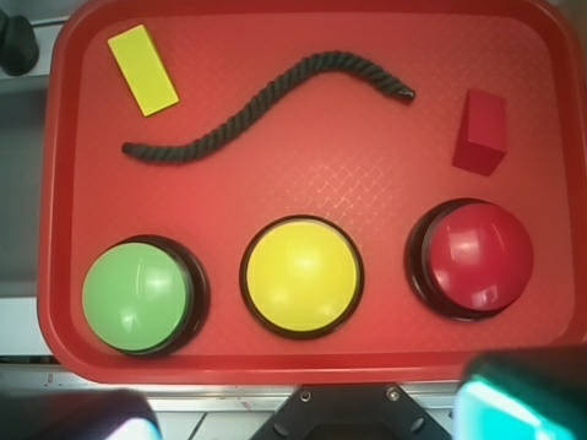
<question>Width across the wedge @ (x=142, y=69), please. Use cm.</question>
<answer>2.9 centimetres</answer>
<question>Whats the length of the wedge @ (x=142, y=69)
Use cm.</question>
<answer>6.4 centimetres</answer>
